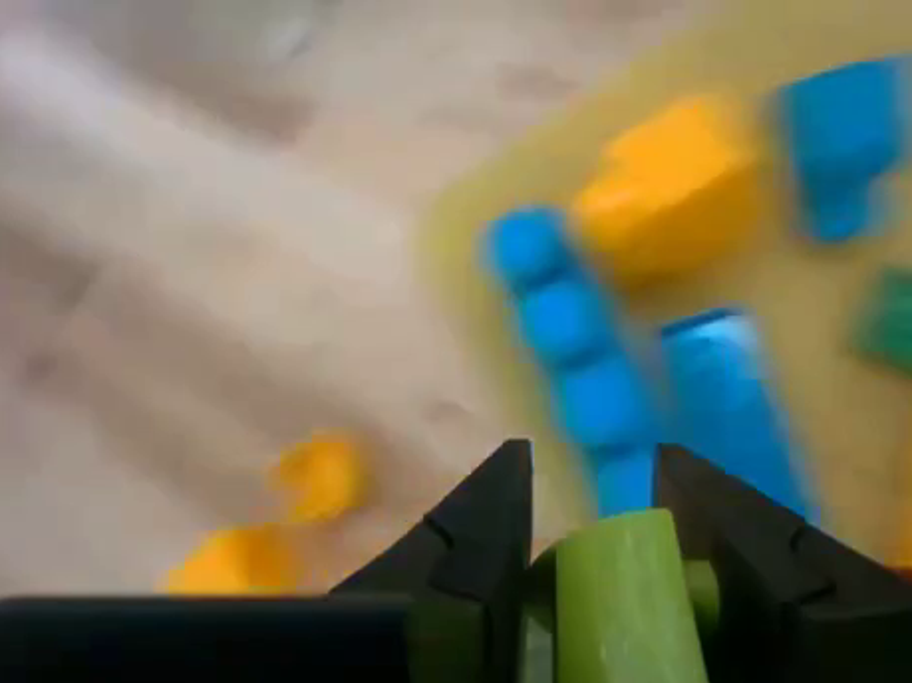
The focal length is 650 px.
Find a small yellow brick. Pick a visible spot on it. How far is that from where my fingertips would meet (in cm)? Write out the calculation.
Where the fingertips would meet: at (598, 469), depth ≈ 10.9 cm
Small yellow brick: at (664, 207), depth ≈ 20.5 cm
Ahead = object depth - fingertip depth = 20.5 - 10.9 = 9.6 cm
Right of the fingertips ≈ 3.1 cm
Down from the fingertips ≈ -6.7 cm
Straight-line distance = √(ahead² + right² + down²) = √(9.6² + 3.1² + (-6.7)²) = 12.1 cm
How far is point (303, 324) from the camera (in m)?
0.317
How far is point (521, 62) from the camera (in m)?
0.308
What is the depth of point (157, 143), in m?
0.371
